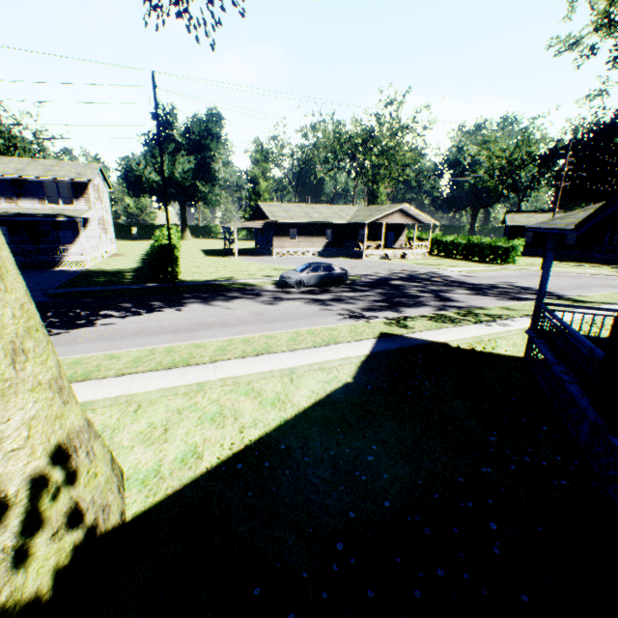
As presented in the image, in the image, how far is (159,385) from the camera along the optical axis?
8484mm

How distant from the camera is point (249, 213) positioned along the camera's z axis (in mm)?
66938

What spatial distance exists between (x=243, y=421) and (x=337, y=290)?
585 inches

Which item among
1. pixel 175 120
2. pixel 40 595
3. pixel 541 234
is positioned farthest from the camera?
pixel 175 120

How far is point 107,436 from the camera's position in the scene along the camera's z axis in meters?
6.61

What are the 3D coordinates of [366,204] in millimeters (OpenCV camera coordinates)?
(14050, -25620, 75562)

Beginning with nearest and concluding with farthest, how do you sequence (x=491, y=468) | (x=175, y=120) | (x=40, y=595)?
1. (x=40, y=595)
2. (x=491, y=468)
3. (x=175, y=120)

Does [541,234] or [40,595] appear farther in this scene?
[541,234]

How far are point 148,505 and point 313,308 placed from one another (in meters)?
12.3

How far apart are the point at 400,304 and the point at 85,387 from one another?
14.9m

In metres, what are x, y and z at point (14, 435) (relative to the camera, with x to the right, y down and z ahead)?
(-3.02, 1.29, 3.17)

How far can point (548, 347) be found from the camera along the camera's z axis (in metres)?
9.01

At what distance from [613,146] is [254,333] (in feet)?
220

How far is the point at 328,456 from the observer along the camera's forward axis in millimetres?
6191

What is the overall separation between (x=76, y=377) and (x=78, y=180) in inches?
1156

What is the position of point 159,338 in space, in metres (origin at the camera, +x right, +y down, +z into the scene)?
(-5.84, 1.15, 12.09)

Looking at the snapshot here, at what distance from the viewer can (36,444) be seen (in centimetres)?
337

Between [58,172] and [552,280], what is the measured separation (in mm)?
46576

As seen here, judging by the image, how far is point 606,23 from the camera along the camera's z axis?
1585 centimetres

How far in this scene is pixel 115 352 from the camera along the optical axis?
10461 millimetres

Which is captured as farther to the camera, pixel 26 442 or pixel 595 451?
pixel 595 451

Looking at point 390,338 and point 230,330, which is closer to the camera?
point 390,338

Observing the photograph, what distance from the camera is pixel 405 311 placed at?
16.4m
